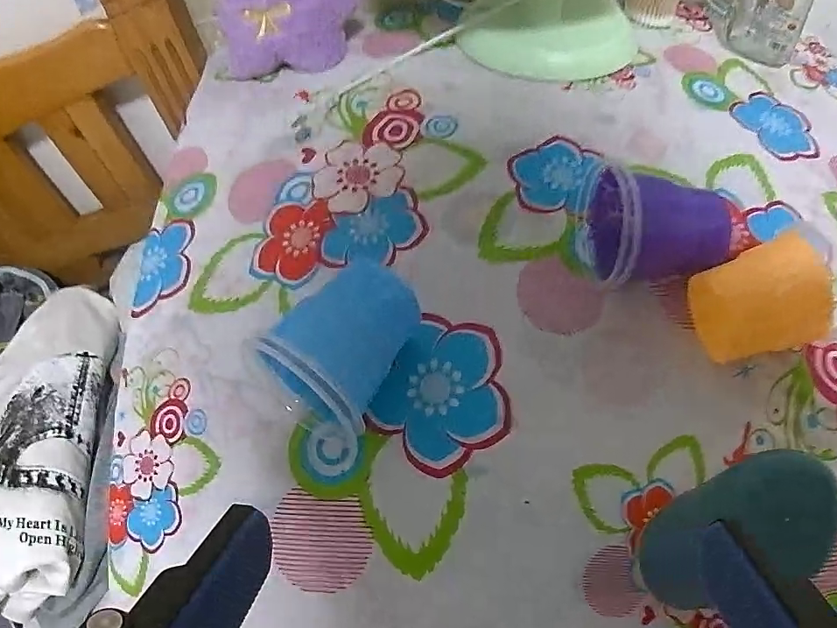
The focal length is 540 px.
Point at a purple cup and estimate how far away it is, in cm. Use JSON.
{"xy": [650, 228], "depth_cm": 27.4}
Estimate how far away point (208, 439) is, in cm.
29.3
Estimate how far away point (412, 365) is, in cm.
31.1
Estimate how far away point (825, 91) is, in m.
0.430
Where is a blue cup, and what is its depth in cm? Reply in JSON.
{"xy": [334, 346], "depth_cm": 24.8}
